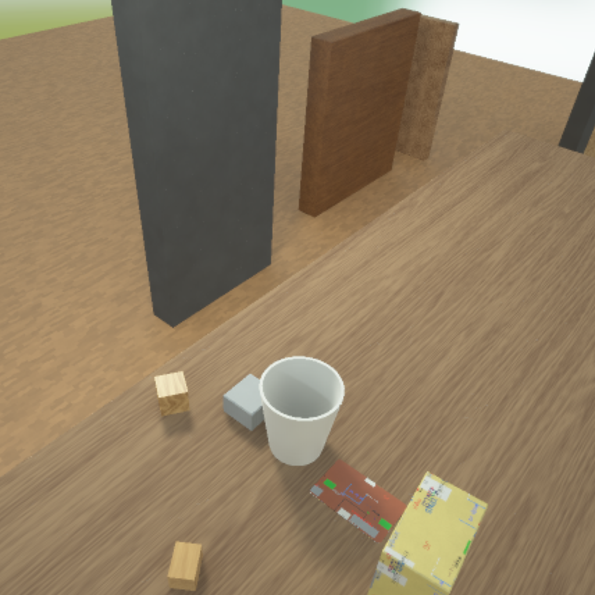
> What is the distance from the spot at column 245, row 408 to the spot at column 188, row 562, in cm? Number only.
17.6
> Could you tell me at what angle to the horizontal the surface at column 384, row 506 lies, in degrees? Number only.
0
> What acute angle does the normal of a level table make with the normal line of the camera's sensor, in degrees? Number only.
51
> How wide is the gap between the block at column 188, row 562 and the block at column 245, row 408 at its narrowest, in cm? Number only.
15.0
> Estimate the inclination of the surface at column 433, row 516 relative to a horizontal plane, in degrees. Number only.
0
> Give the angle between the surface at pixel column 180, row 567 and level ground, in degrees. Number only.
0
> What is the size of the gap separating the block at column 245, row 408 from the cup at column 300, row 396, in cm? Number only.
1.3
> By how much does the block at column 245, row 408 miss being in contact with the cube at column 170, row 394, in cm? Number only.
3.9
